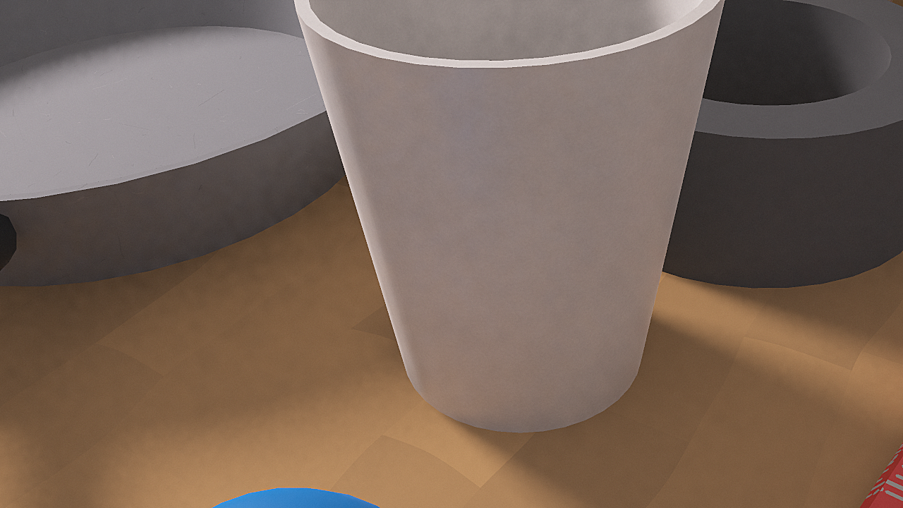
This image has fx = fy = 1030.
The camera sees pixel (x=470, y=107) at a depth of 19 cm.
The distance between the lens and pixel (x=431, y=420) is 26 cm.
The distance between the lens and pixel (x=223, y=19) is 46 cm.
